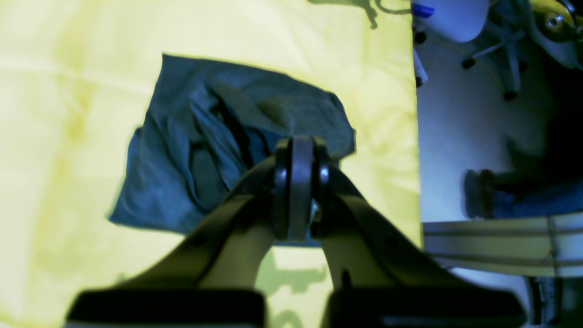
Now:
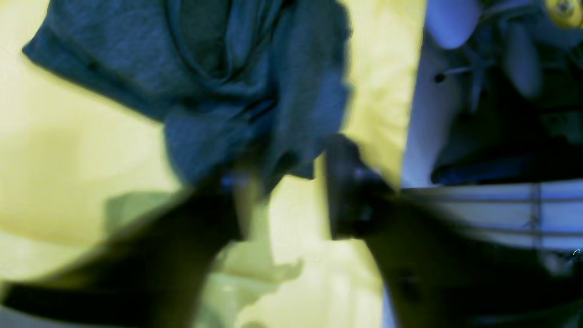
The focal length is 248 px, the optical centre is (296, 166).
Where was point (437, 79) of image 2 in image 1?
[464, 66]
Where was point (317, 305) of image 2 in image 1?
out of view
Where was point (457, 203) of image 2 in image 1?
[481, 237]
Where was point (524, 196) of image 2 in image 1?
[543, 229]
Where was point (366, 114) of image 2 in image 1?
[374, 171]
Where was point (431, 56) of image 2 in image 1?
[451, 45]
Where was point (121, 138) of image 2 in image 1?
hidden
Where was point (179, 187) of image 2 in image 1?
hidden
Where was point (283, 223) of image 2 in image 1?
[317, 290]
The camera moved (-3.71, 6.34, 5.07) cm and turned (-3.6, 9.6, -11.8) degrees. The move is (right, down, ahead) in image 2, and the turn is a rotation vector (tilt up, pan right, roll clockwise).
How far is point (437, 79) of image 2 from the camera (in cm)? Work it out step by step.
In image 1: (464, 66)
Lens distortion: small
Corrected for the turn = (464, 66) rotated by (3.6, -9.6, 11.8) degrees = (429, 88)
Disparity in y = 88 - 79 = 9 px, too small to triangulate
Estimated depth ≈ 203.4 cm
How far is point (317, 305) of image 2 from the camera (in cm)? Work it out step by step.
In image 1: out of view, so can't triangulate
Estimated depth ≈ 23.0 cm
